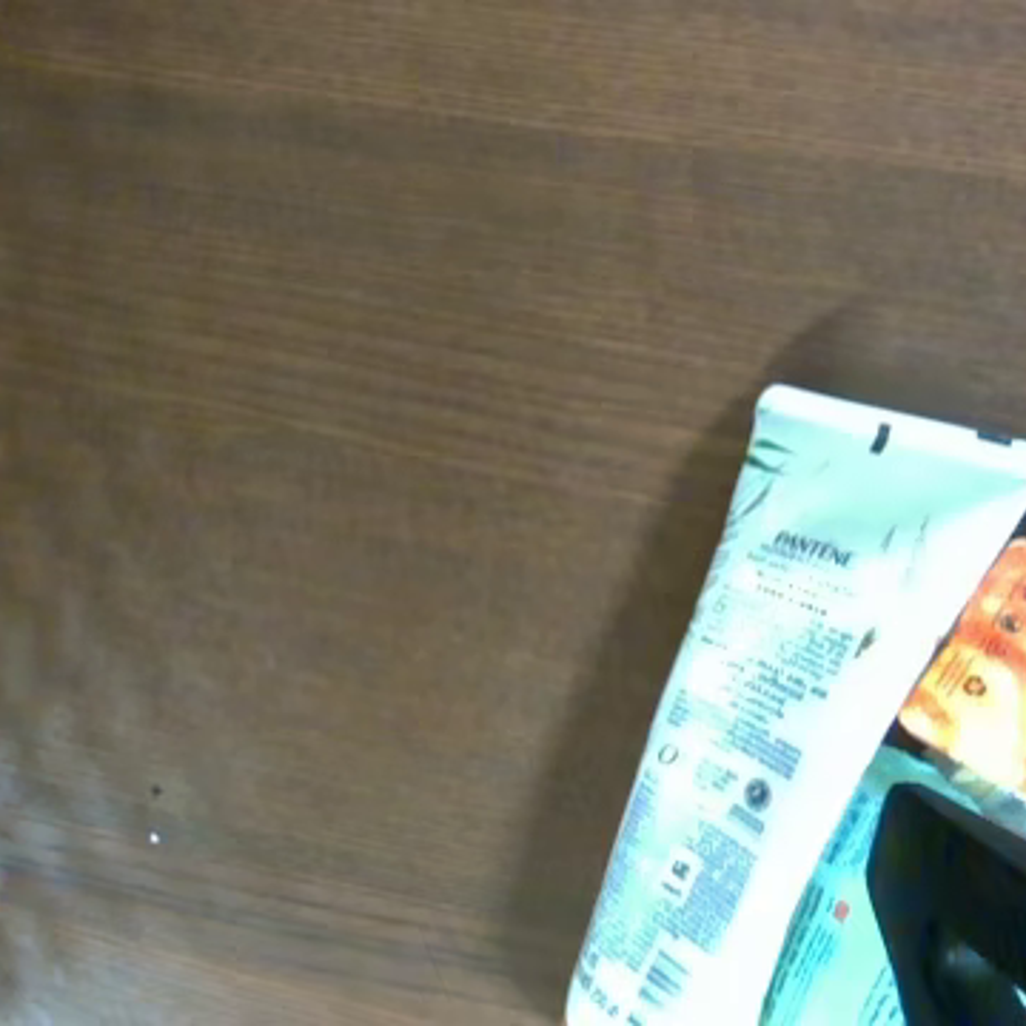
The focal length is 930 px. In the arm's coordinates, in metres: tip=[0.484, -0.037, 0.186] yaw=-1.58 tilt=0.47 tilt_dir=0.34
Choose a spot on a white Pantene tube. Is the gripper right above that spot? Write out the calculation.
White Pantene tube: pixel (884, 497)
Spot straight below the gripper: (526, 614)
Gap right in the image ≈ 0.092 m
Gap up in the image ≈ 0.037 m
Image right, in the arm's axes = (cos(yaw), sin(yaw)) = (cos(-1.58), sin(-1.58)) = (-0.009, -1.000)
Image up, in the arm's axes = (-sin(yaw), cos(yaw)) = (1.000, -0.009)
Move = gap right × image right + gap up × image up = 0.092 × (-0.009, -1.000) + 0.037 × (1.000, -0.009) = (0.036, -0.092) m
Goal = tip + move = (0.484, -0.037) + (0.036, -0.092) = (0.520, -0.129) m
Length of the move = √(0.036² + (-0.092)²) = 0.099 m
Lined up (within 0.02 m)? 0.099 ≥ 0.02, so no
